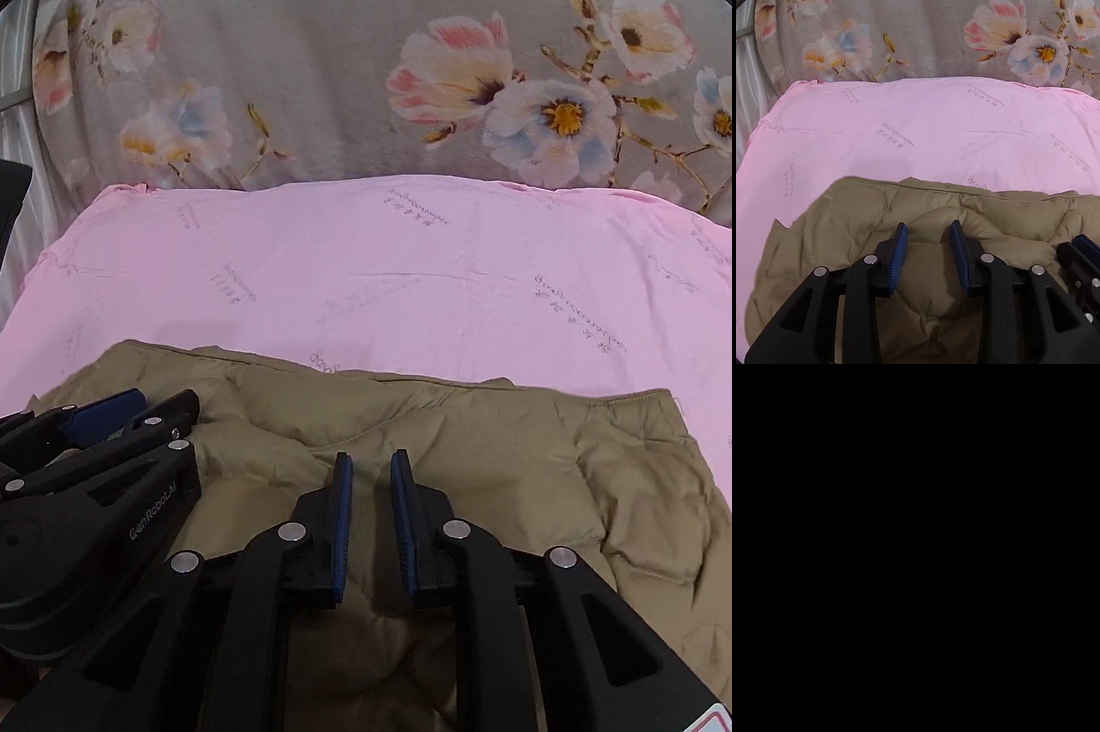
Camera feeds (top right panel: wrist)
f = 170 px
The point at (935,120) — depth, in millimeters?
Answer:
In this image, the depth of the point at (935,120) is roughly 327 mm.
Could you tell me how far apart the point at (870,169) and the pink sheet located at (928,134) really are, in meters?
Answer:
Measured in 3D, the distance from the point at (870,169) to the pink sheet located at (928,134) is 0.120 m.
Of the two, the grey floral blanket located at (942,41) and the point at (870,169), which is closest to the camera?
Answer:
Between the grey floral blanket located at (942,41) and the point at (870,169), the one that comes first in depth is the point at (870,169).
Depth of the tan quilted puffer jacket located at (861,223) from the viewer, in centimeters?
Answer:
The tan quilted puffer jacket located at (861,223) has a depth from the camera of 12.6 cm.
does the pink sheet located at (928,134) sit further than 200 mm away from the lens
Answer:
yes
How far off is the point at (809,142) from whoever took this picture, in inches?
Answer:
The estimated depth of the point at (809,142) from the camera is 12.4 in.
